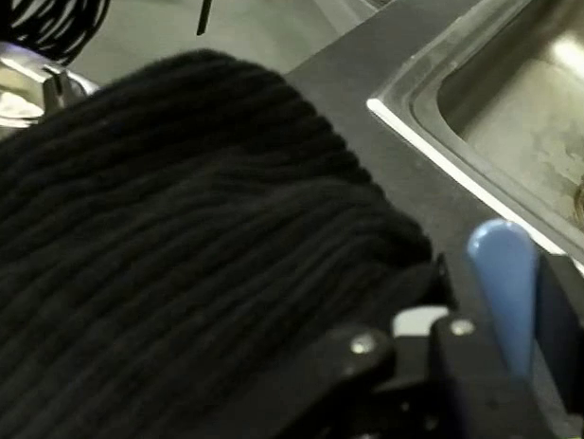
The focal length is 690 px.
Q: how about the sink located at (519, 118), is it farther than 100 centimeters from the camera
A) Yes B) No
A: B) No
Q: Okay, the black ribbed cloth located at (113, 267) versus the spot at pixel (277, 42): which one's closer to the camera?
A) the black ribbed cloth located at (113, 267) B) the spot at pixel (277, 42)
A: A) the black ribbed cloth located at (113, 267)
Q: Along the viewing direction, how far away is the spot at pixel (251, 132)?
A) 8.6 centimeters B) 21.1 centimeters C) 13.5 centimeters
A: B) 21.1 centimeters
Q: Roughly how far is the sink located at (519, 118) from the black ribbed cloth located at (113, 267) in the actual scene?
A) 73.5 centimeters B) 144.7 centimeters C) 284.9 centimeters
A: A) 73.5 centimeters
Q: Of the spot at pixel (466, 82) and the spot at pixel (233, 99), which is a longer way from the camera?
A) the spot at pixel (233, 99) B) the spot at pixel (466, 82)
A: B) the spot at pixel (466, 82)
Q: What's the distance from my viewpoint to the spot at pixel (266, 288)?
A) 8.5 centimeters B) 15.7 centimeters
A: B) 15.7 centimeters
Q: Distance from camera: which is greater, the spot at pixel (168, 97) or the spot at pixel (339, 119)?
A) the spot at pixel (168, 97) B) the spot at pixel (339, 119)
A: B) the spot at pixel (339, 119)
Q: how far apart the spot at pixel (277, 42) and the spot at pixel (168, 97)
A) 170.3 centimeters B) 335.6 centimeters C) 661.1 centimeters
A: A) 170.3 centimeters
